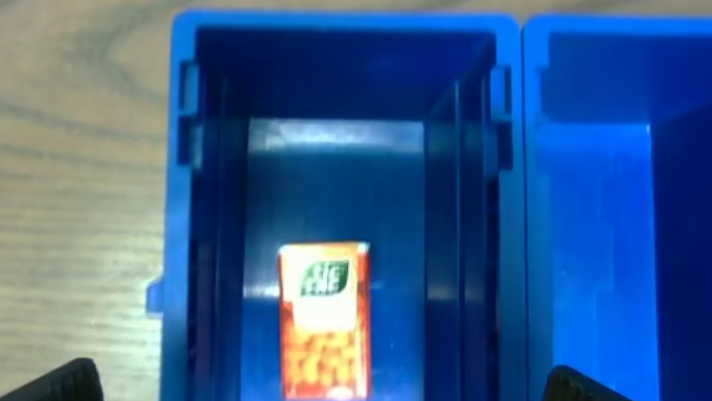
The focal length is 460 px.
The orange box, length end to end?
A) 2 inches
B) 4 inches

A)

Is the orange box more than 0.5 inches wide, edge to edge?
A) No
B) Yes

B)

How much distance separates the camera from the orange box?
A) 10 inches
B) 6 inches

B)

